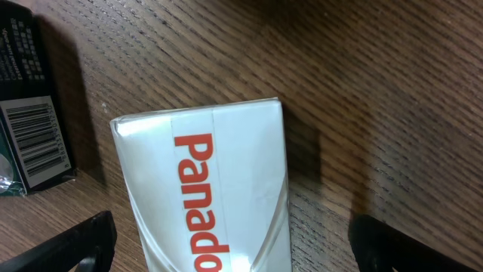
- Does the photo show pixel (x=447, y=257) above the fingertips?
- no
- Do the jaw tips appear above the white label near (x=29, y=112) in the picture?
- no
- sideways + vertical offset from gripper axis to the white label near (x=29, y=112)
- left by 7.4 centimeters and up by 4.3 centimeters
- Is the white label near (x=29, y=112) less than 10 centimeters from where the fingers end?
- yes
